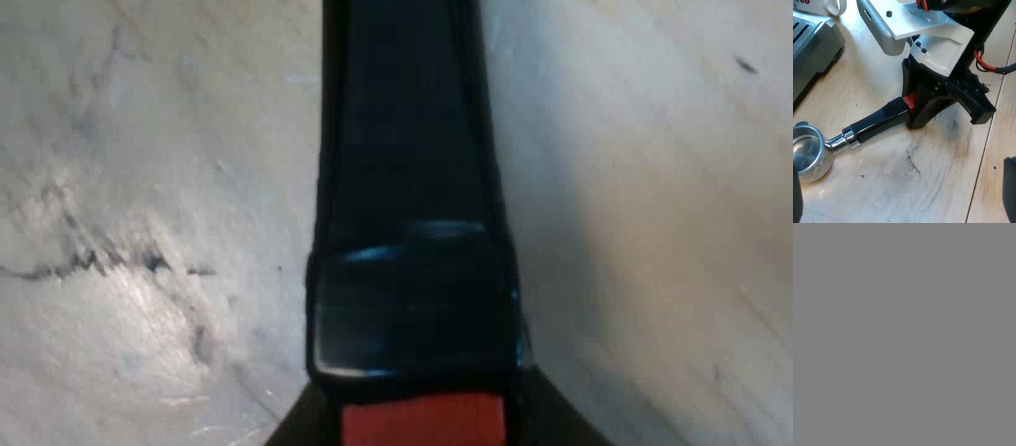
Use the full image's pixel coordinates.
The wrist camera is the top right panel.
From the lens, the spot at pixel (914, 212) is about 30.0 centimetres away.
In camera coordinates, the espresso machine @ (812, 55) has a depth of 37.4 centimetres.
Of the two, the spot at pixel (827, 25) and the table @ (942, 190), the one nearest the camera is the table @ (942, 190).
From where the picture was taken, the spot at pixel (849, 138) is about 31.9 centimetres away.
